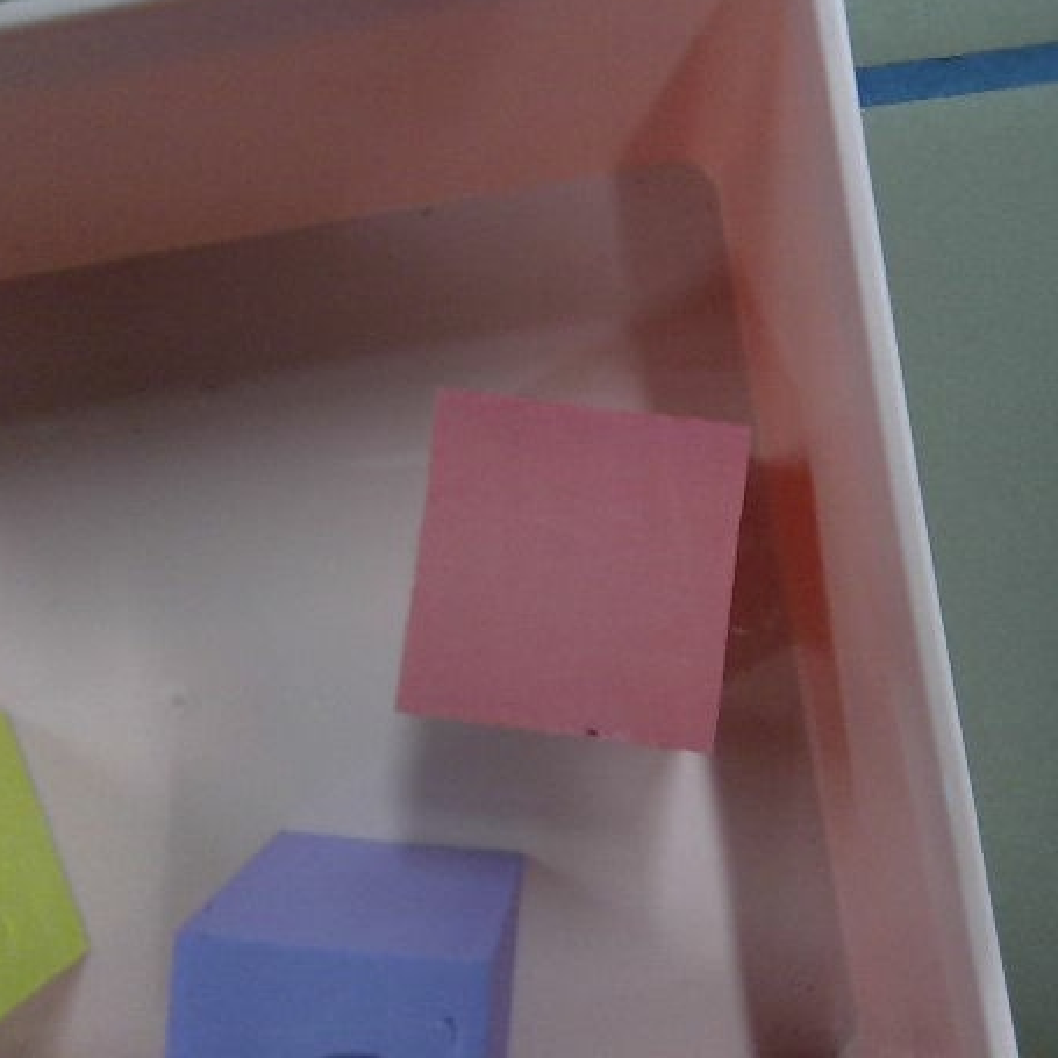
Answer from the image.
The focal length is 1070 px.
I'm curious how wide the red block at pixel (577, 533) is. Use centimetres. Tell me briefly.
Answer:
The red block at pixel (577, 533) is roughly 6.0 centimetres across.
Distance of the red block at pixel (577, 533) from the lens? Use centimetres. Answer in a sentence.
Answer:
The red block at pixel (577, 533) lies at roughly 20.4 centimetres from the camera.
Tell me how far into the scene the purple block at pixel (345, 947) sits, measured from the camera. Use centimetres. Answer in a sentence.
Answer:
The purple block at pixel (345, 947) sits 20.3 centimetres from the camera.
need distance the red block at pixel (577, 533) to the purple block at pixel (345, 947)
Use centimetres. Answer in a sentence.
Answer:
A straight line from the red block at pixel (577, 533) to the purple block at pixel (345, 947) would be 9.0 centimetres long.
